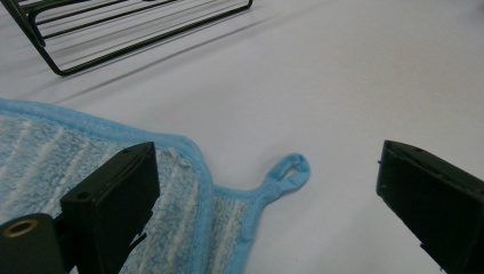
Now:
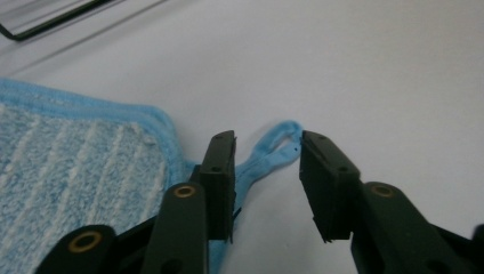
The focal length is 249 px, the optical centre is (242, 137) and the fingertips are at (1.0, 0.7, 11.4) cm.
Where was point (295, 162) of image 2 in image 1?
[300, 189]
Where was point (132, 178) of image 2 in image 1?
[171, 194]
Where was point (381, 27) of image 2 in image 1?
[367, 81]
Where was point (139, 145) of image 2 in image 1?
[175, 167]
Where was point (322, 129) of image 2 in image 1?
[322, 162]
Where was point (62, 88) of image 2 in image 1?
[104, 117]
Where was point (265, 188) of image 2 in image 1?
[276, 210]
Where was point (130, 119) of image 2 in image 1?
[167, 145]
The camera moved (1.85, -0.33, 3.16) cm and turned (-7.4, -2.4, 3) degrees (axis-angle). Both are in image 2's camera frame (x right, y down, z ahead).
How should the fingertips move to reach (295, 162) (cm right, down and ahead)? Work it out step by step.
Match in image 1: (300, 189)
Lens distortion: small
Without the rotation = (300, 189) rotated by (7.4, 2.4, -3) degrees = (312, 153)
Disparity in x = 312 − 295 = 17 px
Pixels from centre = 312 − 242 = 70 px
Depth = (focal length × move right − pixels from centre × move ahead) ÷ disparity = (249 × 1.85 − 70 × 3.16) ÷ 17 = (460.65 − 221.2) ÷ 17 = 239.45 ÷ 17 = 14.1 cm
Right of the camera = (x − centre x) × depth ÷ focal length = (295 − 242) × 14.1 ÷ 249 = 3.0 cm
Down from the camera = (y − centre y) × depth ÷ focal length = (162 − 137) × 14.1 ÷ 249 = 1.4 cm
From the fingertips = (right, down, depth) − fingertips = (3.0, 1.4, 14.1) − (1.0, 0.7, 11.4) = (2.0, 0.7, 2.7) cm
If I closed now, would that point be between the fingertips? no
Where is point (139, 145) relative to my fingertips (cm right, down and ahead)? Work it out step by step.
Match in image 1: (175, 167)
Lens distortion: small
Without the rotation = (175, 167) rotated by (7.4, 2.4, -3) degrees = (187, 138)
Disparity in x = 187 − 139 = 48 px
Pixels from centre = 187 − 242 = -55 px
Depth = (focal length × move right − pixels from centre × move ahead) ÷ disparity = (249 × 1.85 − (-55) × 3.16) ÷ 48 = (460.65 − (-173.8)) ÷ 48 = 634.45 ÷ 48 = 13.2 cm
Right of the camera = (x − centre x) × depth ÷ focal length = (139 − 242) × 13.2 ÷ 249 = -5.5 cm
Down from the camera = (y − centre y) × depth ÷ focal length = (145 − 137) × 13.2 ÷ 249 = 0.4 cm
From the fingertips = (right, down, depth) − fingertips = (-5.5, 0.4, 13.2) − (1.0, 0.7, 11.4) = (-6.5, -0.3, 1.8) cm
If I closed now, would that point be between the fingertips? no
